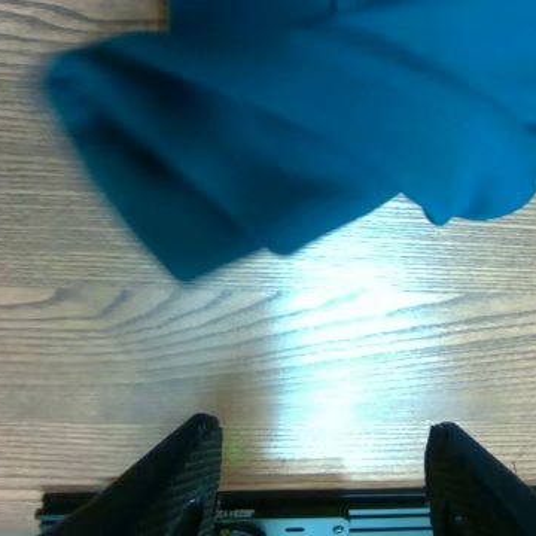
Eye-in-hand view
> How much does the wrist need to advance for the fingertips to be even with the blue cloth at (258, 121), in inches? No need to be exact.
~7 in
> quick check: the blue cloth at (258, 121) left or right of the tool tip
left
